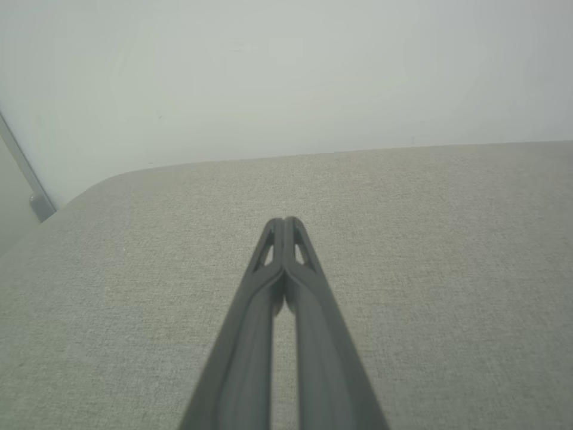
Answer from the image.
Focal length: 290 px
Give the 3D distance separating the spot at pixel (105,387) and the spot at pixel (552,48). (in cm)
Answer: 87.3
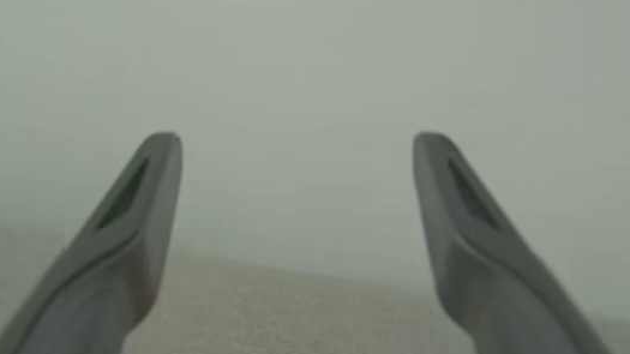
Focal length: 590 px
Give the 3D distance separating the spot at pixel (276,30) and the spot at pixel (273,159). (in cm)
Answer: 14.3
